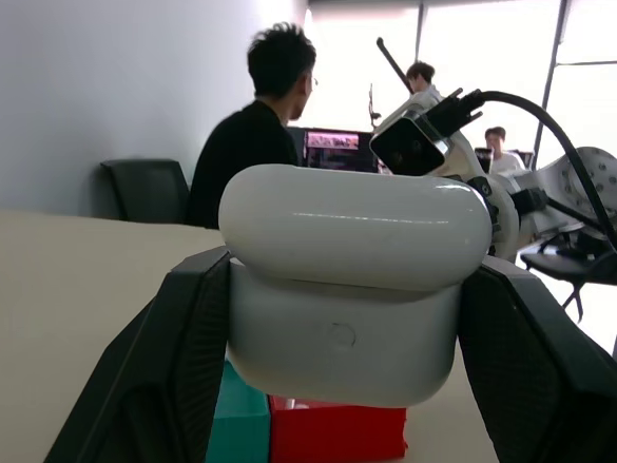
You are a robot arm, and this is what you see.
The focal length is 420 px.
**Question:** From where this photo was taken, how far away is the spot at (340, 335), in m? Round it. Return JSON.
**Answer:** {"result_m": 0.09}

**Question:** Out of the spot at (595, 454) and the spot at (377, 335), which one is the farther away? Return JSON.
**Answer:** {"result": "spot at (377, 335)"}

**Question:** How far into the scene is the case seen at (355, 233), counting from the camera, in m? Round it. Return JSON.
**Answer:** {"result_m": 0.08}

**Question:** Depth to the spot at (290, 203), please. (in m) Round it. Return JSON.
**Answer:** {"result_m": 0.08}

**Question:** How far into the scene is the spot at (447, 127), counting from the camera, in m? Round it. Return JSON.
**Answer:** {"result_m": 0.27}

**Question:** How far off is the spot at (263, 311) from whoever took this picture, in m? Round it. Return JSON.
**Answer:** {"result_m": 0.09}

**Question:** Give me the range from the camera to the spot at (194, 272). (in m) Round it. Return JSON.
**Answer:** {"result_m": 0.08}

